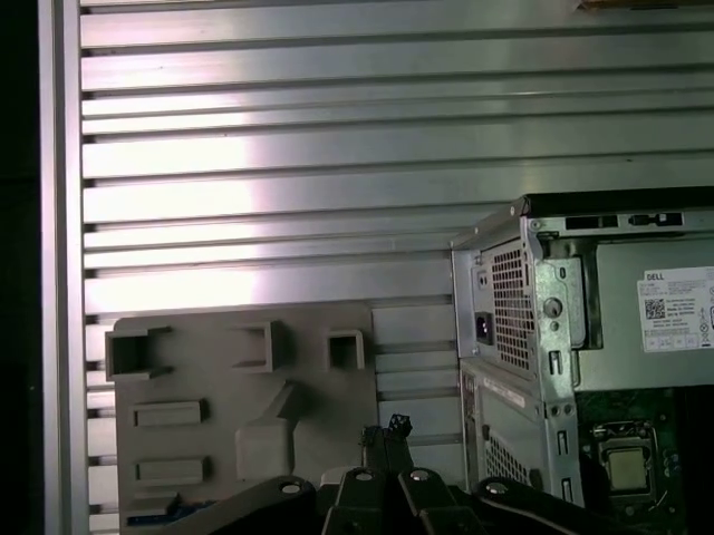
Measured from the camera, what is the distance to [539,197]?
21.7 centimetres

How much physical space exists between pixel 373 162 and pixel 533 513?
1.088ft

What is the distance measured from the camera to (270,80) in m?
0.393

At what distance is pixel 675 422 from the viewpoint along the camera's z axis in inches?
14.33

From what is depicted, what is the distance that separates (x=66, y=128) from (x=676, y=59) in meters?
0.557

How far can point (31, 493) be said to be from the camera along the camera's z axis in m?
1.161

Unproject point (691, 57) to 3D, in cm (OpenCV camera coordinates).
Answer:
(30.9, -19.9, 40.3)

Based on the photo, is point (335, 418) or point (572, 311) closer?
point (572, 311)

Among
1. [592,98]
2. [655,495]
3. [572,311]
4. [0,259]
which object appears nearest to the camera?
[572,311]

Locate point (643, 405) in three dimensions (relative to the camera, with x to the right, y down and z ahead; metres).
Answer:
(0.239, 0.111, 0.365)

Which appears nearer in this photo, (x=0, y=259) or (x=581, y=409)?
(x=581, y=409)

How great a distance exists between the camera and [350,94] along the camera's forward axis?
1.292 ft

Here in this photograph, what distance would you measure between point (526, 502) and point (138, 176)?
393mm

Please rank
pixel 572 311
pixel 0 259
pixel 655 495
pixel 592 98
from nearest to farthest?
1. pixel 572 311
2. pixel 655 495
3. pixel 592 98
4. pixel 0 259

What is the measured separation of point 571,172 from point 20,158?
1404mm

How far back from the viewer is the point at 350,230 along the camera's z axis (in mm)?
386

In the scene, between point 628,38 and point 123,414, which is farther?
point 628,38

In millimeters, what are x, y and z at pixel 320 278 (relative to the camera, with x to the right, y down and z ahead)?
(-31, 5, 383)

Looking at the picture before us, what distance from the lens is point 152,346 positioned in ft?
1.216

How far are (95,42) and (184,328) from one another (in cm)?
27.1

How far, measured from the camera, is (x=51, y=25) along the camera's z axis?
15.50 inches

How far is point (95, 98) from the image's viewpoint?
0.391 m

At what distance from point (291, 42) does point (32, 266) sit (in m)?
1.170
